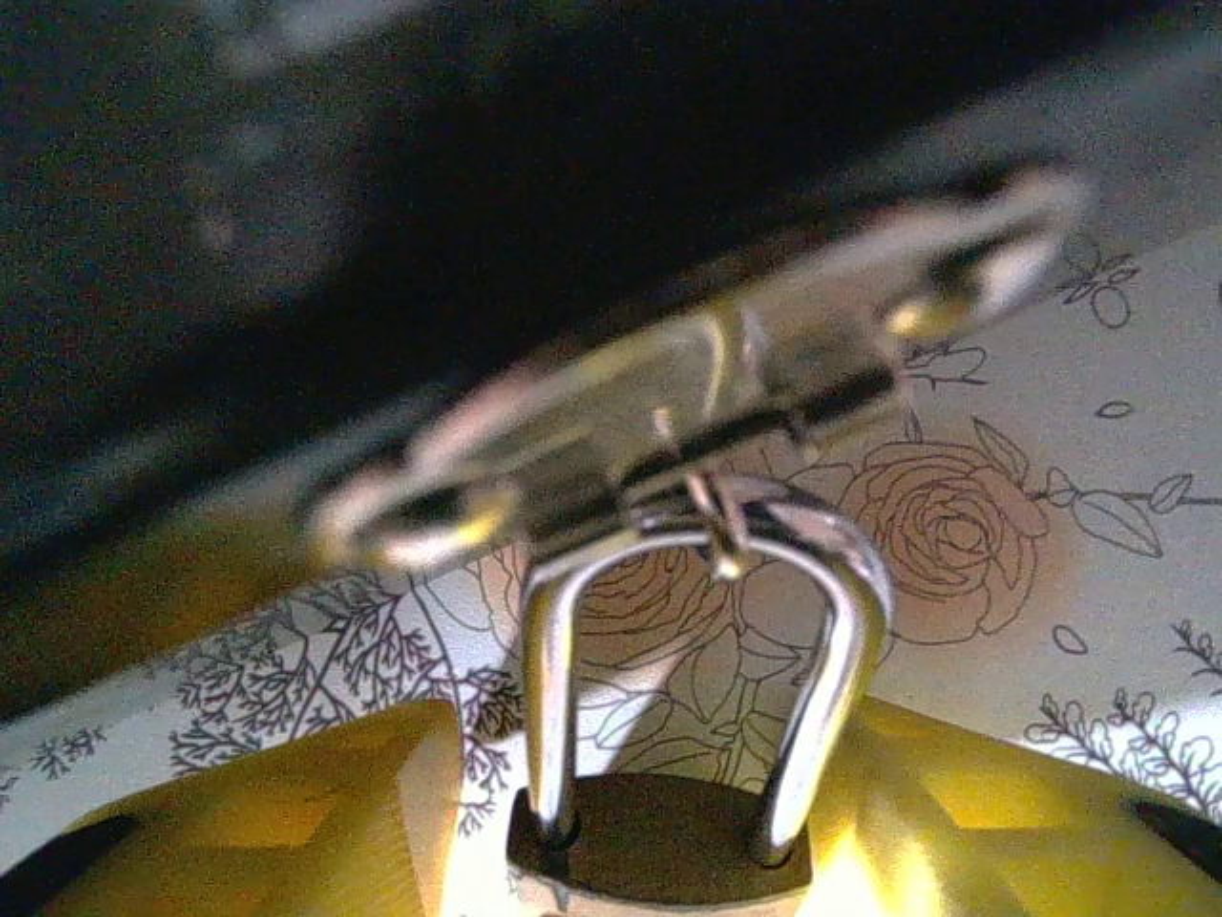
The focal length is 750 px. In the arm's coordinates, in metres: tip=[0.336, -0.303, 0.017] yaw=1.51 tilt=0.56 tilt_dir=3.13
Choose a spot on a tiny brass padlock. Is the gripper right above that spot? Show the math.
Tiny brass padlock: at (613, 845)
Going straight down, the gripper lands at: (632, 726)
Offset right in the picture ~ -0.002 m
Offset up in the picture ~ -0.011 m
Picture right, in the arm's axes = (cos(yaw), sin(yaw)) = (cos(1.51), sin(1.51)) = (0.061, 0.998)
Picture up, in the arm's axes = (-sin(yaw), cos(yaw)) = (-0.998, 0.061)
Move = offset right * picture right + offset up * picture up = -0.002 * (0.061, 0.998) + (-0.011) * (-0.998, 0.061) = (0.011, -0.003) m
Goal = tip + move = (0.336, -0.303) + (0.011, -0.003) = (0.347, -0.306) m
Distance to move = sqrt(0.011**2 + (-0.003)**2) = 0.011 m
Lined up (within 0.02 m)? 0.011 < 0.02, so yes
